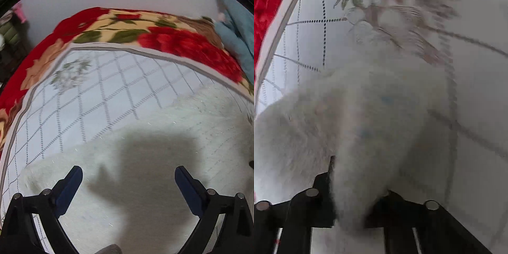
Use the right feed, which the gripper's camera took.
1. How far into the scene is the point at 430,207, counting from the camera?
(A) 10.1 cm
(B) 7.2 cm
B
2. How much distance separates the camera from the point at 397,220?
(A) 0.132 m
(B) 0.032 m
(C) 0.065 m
C
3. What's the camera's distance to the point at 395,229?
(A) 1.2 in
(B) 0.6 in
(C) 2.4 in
C
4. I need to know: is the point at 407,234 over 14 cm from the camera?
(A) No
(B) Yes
A
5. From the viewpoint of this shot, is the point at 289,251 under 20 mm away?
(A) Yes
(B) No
B
